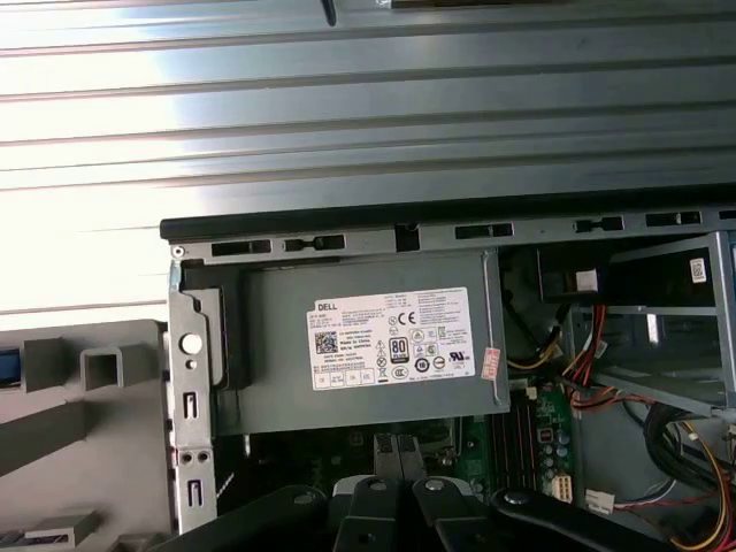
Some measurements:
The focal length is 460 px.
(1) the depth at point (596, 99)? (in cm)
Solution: Approx. 39.1 cm.
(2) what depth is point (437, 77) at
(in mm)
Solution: Approx. 388 mm.
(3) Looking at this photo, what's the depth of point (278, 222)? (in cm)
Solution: Approx. 20.7 cm.
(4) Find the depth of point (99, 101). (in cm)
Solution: Approx. 37.9 cm.
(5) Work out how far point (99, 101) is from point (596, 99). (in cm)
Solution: Approx. 42.5 cm.
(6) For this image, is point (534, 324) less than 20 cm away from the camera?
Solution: No.
